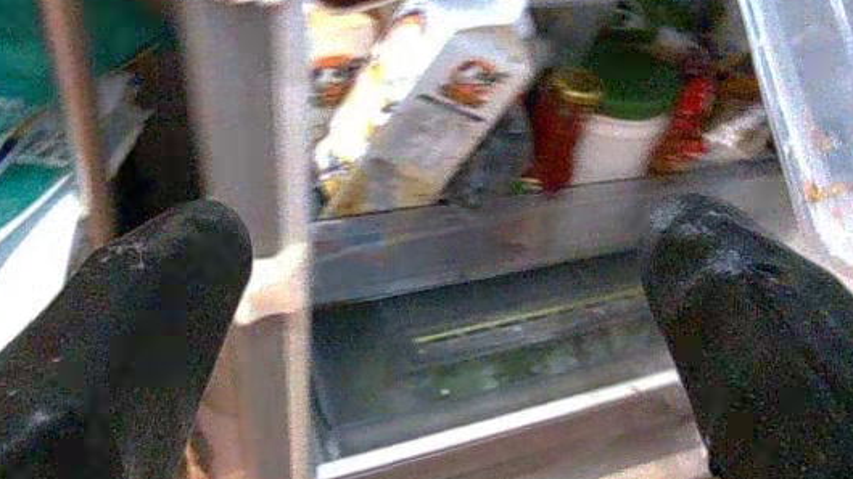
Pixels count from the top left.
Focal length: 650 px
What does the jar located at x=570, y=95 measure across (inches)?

1.4 inches

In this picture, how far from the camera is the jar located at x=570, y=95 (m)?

0.437 metres

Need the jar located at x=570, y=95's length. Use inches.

3.2 inches

